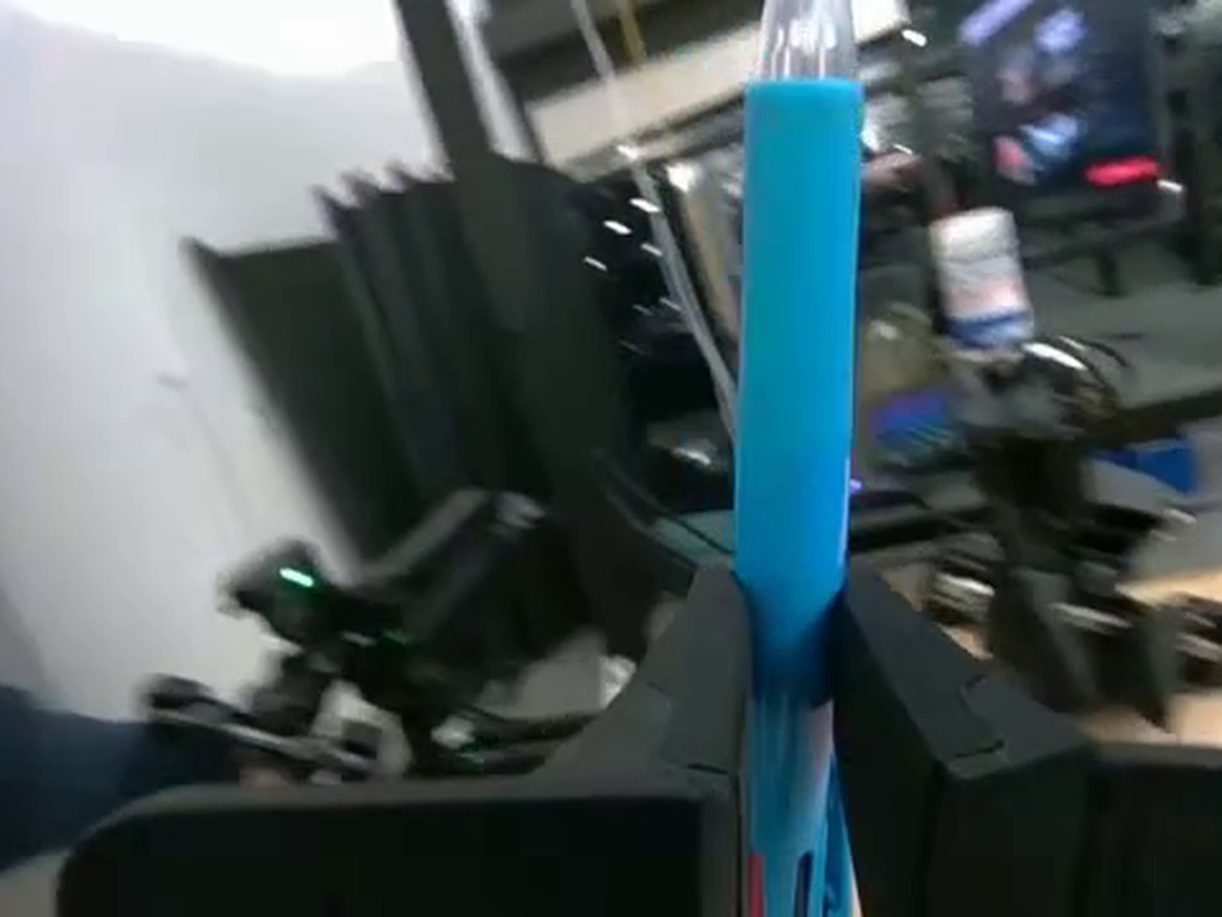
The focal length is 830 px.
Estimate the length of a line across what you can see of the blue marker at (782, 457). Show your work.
Actual size ~ 1.2 cm
Endpoints: (736, 456), (848, 459)
Size in pixels = sqrt((848 - 736)**2 + (459 - 456)**2) = 112 px
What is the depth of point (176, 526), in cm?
311.3
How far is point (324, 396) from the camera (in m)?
3.244
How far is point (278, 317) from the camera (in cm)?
317.6
